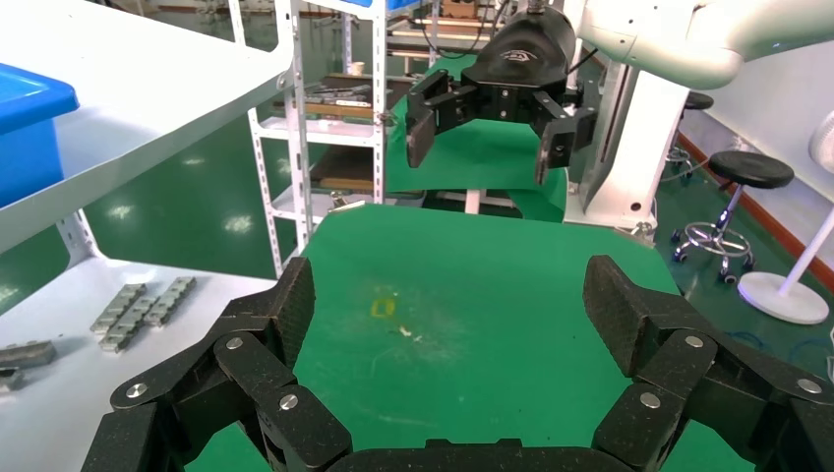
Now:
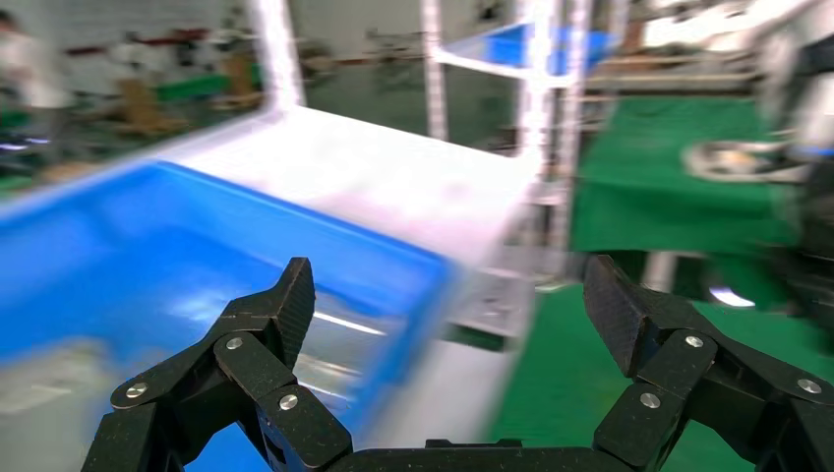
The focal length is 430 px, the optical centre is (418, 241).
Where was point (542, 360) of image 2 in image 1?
hidden
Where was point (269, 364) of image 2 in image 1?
on the gripper
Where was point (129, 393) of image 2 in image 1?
on the gripper
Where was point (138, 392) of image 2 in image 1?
on the gripper
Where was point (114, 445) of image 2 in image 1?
on the gripper
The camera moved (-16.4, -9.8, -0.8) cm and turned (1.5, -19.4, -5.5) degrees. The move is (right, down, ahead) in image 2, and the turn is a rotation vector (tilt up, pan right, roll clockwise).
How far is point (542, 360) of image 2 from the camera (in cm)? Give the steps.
Match in image 1: hidden, so can't triangulate
Estimated depth ≈ 60.8 cm
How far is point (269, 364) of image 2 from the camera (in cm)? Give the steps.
Match in image 1: it moves with the camera, so can't triangulate
Estimated depth ≈ 9.9 cm
